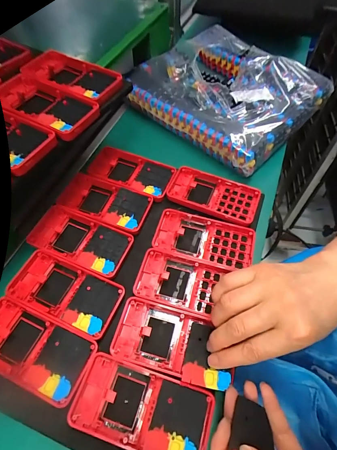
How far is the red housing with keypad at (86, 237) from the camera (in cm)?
33.7
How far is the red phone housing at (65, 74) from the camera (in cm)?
35.3
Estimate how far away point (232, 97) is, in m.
0.47
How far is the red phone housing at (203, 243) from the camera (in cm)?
33.8
